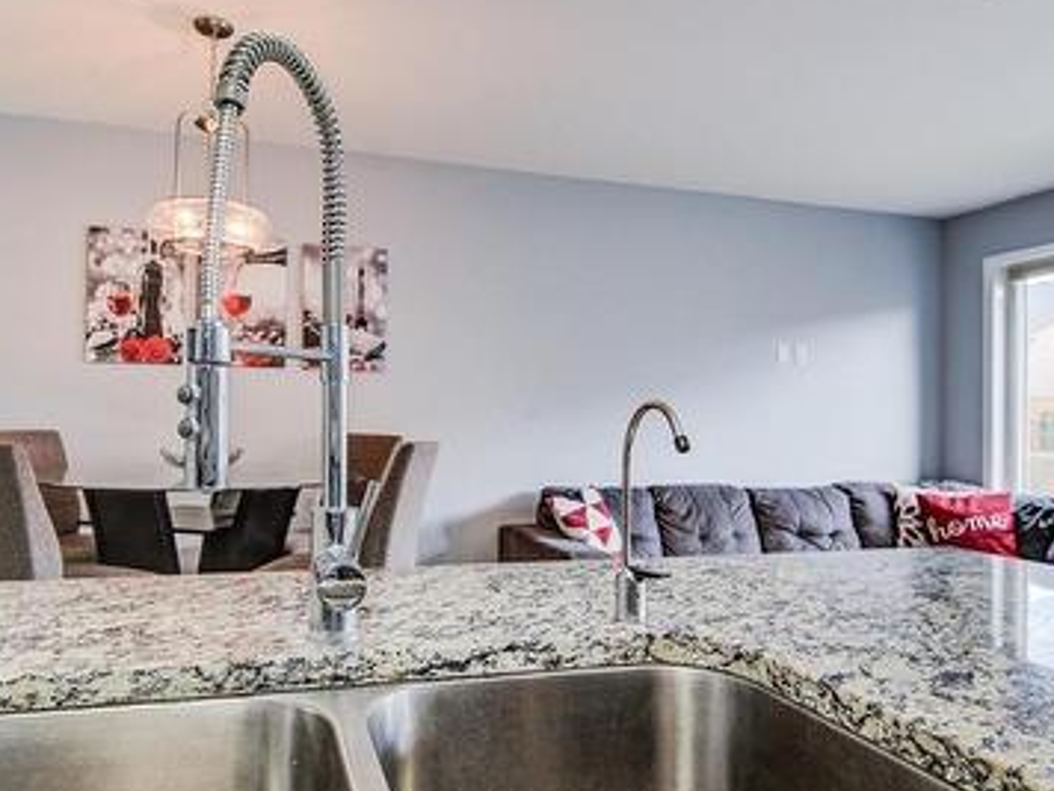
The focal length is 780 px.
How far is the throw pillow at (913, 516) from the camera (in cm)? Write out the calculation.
Edges: (909, 486), (913, 547)
True size ≈ 32.8 cm
Apparent size = √((913 − 909)² + (547 − 486)²) = 61 px
Distance = focal length × true size ÷ apparent size = 780 × 32.8 ÷ 61 = 419.4 cm
